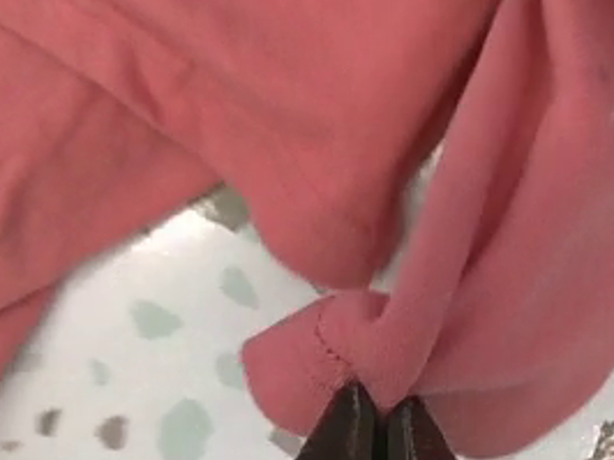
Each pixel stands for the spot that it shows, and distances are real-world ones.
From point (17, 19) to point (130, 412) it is 11.5 cm.
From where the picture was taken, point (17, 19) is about 25.8 cm away.
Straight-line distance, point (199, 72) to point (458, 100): 7.0 cm.
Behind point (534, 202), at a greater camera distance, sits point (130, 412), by 7.1 cm.
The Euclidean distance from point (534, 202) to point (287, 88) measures 7.5 cm.
